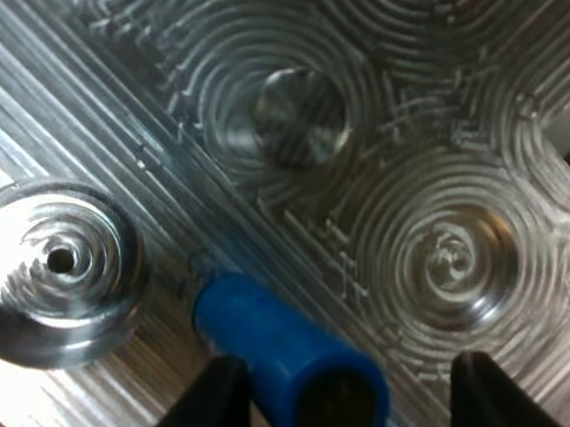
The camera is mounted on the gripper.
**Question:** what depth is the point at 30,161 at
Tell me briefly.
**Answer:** Looks like 15.2 cm.

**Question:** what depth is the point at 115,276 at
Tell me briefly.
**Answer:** Looks like 16.0 cm.

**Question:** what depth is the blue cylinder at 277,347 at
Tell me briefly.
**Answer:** Looks like 11.8 cm.

